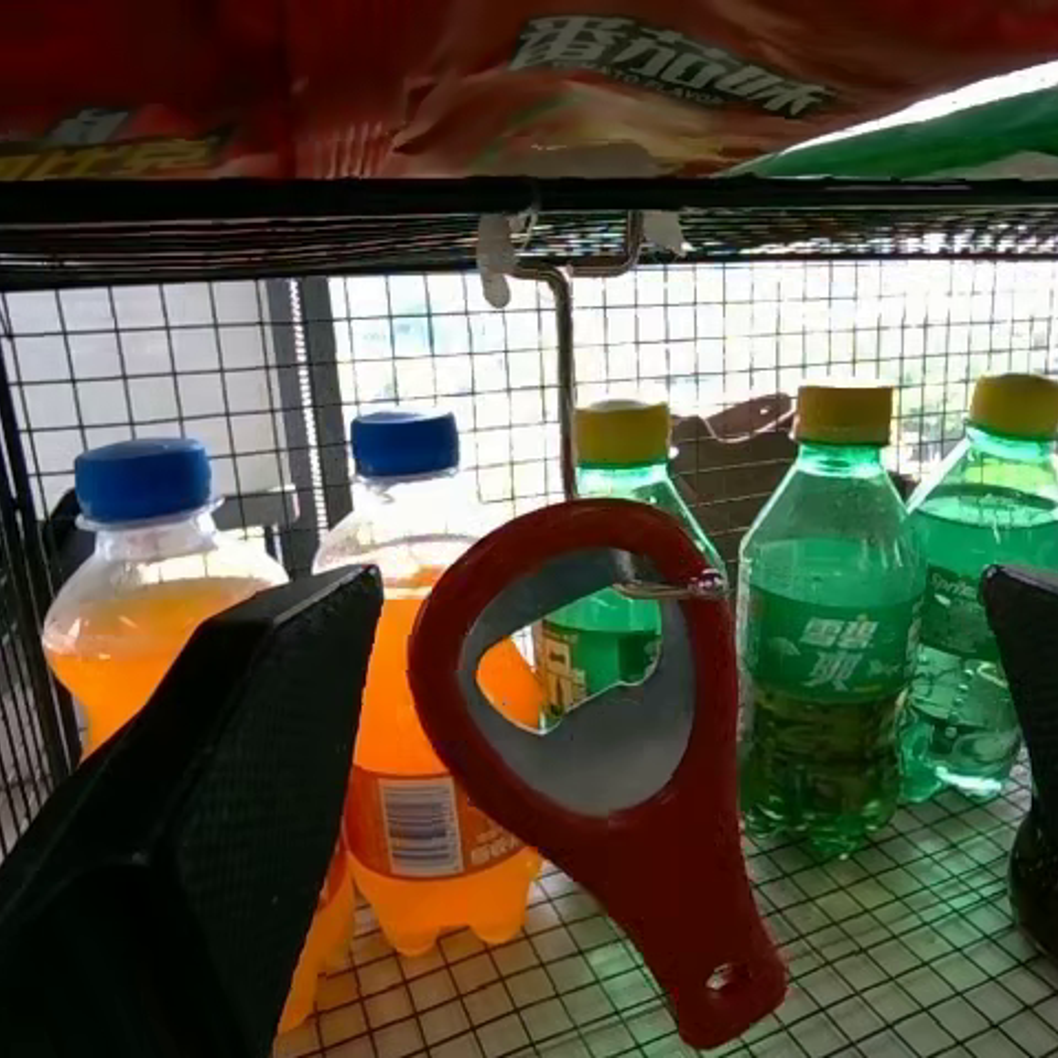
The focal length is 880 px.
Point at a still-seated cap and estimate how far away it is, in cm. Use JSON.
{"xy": [139, 479], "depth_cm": 20.5}
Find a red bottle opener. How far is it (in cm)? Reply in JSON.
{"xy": [649, 847], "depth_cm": 13.7}
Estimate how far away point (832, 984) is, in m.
0.247
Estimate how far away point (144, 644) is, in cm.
20.4
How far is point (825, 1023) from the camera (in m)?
0.233
